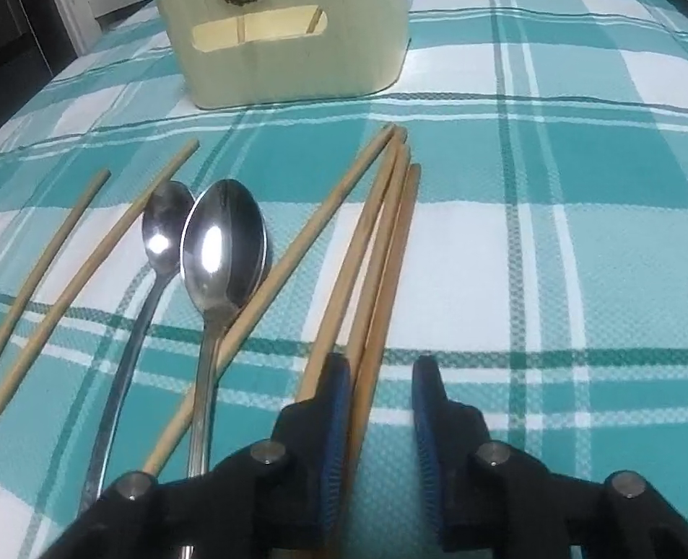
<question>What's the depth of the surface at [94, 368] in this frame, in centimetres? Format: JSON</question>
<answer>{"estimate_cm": 17.2}</answer>
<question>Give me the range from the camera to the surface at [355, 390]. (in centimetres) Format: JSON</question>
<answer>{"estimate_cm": 14.6}</answer>
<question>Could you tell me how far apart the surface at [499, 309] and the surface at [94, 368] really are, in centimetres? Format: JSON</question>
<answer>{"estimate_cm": 17.1}</answer>
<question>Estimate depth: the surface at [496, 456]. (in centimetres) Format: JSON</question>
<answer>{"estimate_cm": 7.2}</answer>
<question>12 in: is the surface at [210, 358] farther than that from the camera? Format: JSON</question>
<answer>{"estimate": false}</answer>
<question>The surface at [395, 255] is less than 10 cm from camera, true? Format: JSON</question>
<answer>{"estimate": false}</answer>
